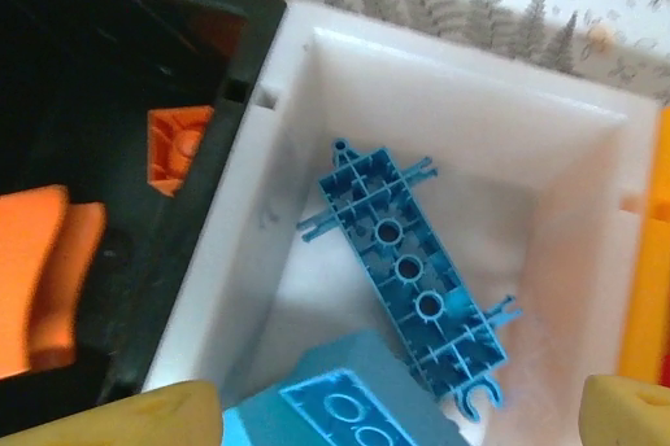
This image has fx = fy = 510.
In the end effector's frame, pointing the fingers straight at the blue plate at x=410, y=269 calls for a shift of 0.006 meters to the right and 0.031 meters down.
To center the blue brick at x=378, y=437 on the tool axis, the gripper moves 0.006 meters to the left and 0.063 meters down.
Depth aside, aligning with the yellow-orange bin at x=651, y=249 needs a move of 0.072 meters to the right and 0.001 meters up.
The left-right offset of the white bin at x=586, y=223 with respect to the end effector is 0.061 meters to the right.
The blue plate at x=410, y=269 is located 0.102 meters from the end effector's fingertips.
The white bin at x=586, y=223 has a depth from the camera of 0.162 meters.
